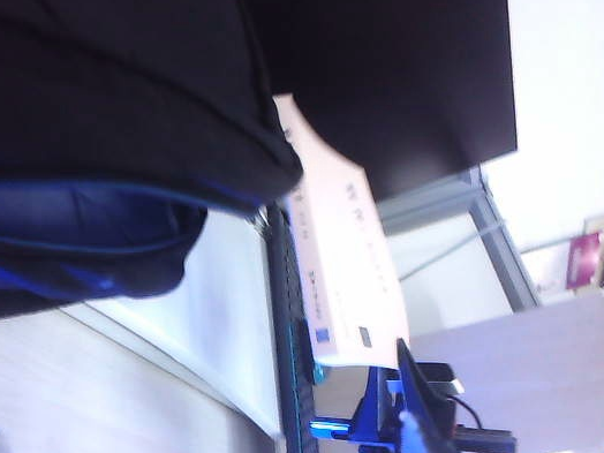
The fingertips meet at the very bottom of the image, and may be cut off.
the book seen at <353, 296> forward distance from tips along the approach axis: 25.9 cm
the book seen at <353, 296> left-right relation to gripper: right
